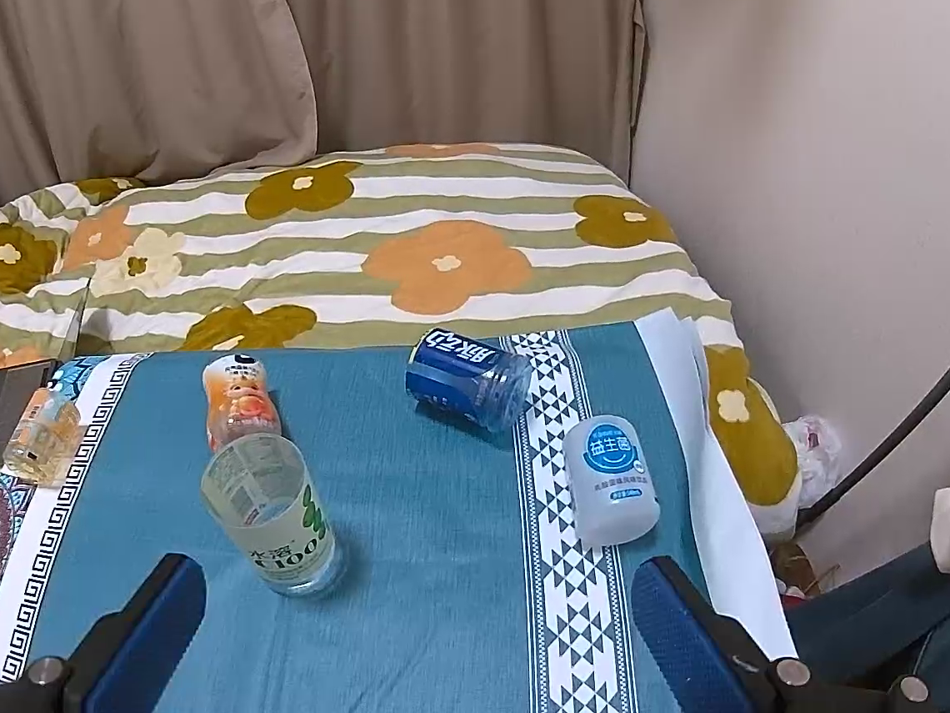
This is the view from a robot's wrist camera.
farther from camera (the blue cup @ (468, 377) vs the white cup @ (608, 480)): blue cup
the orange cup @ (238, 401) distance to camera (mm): 379
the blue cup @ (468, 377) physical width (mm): 64
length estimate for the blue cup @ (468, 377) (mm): 100
